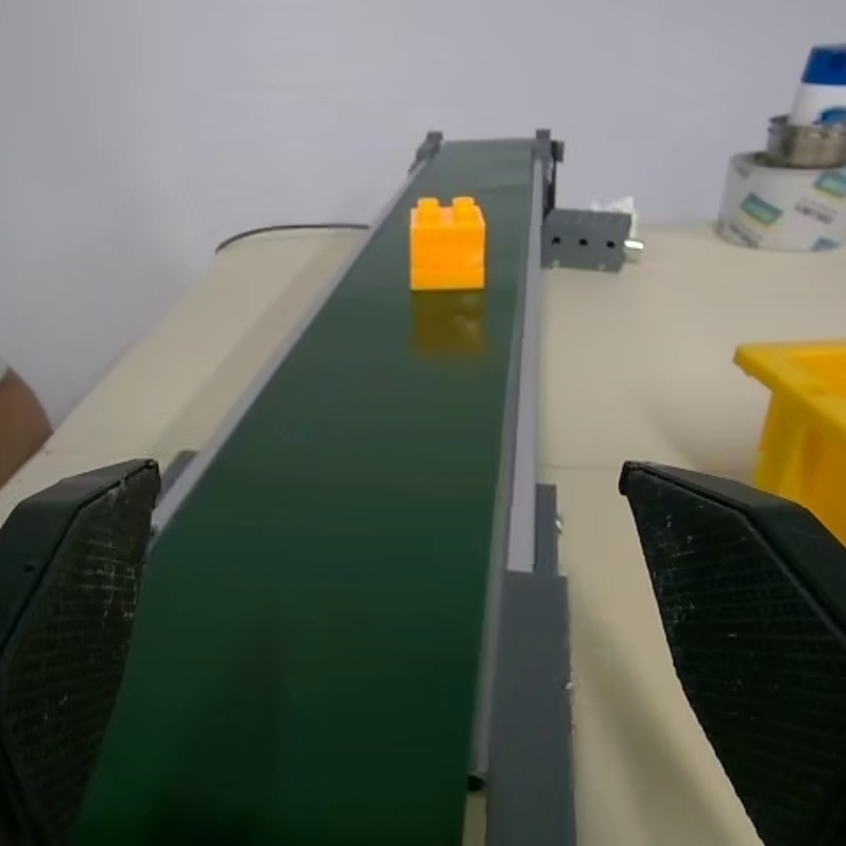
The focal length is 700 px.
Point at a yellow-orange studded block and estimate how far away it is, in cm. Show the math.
Position in the image: (446, 233)
Edge pixels: (448, 207), (448, 288)
Span in pixels = 288 - 207 = 81 px
Physical span ≈ 3.6 cm
Depth = focal length · physical span / span in pixels = 700 · 3.6 / 81 = 31.1 cm
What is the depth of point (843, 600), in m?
0.06
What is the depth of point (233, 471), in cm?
20.0
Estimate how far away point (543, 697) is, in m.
0.13
